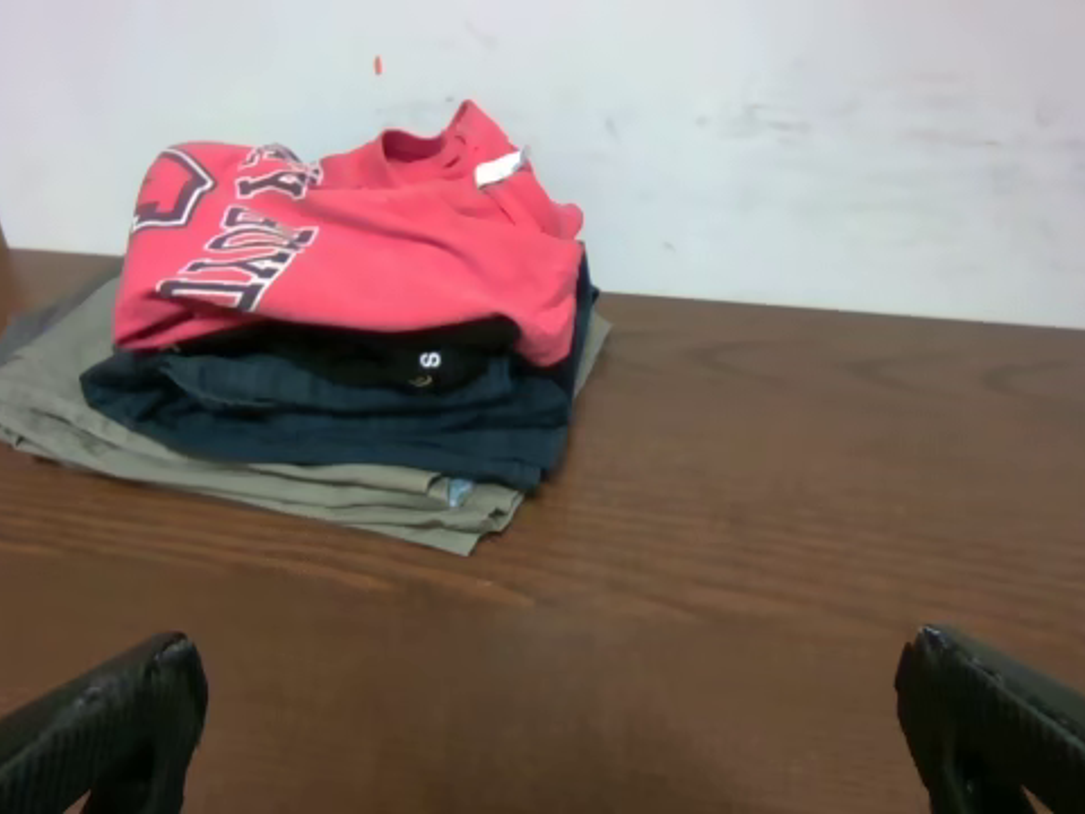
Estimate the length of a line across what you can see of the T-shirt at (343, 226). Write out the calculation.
Real span ≈ 22.3 cm
Endpoints: (134, 217), (575, 237)
Span in the image = √((575 − 134)² + (237 − 217)²) = 441 px
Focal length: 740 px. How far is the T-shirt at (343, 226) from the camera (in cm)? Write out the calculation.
Distance = focal length × real span ÷ span in the image = 740 × 22.3 ÷ 441 = 37.4 cm
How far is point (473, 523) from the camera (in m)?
0.35
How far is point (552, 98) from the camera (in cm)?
54.4
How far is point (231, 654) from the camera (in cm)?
28.9
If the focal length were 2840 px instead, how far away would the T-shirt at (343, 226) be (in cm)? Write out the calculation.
Distance = focal length × real span ÷ span in the image = 2840 × 22.3 ÷ 441 = 143.6 cm
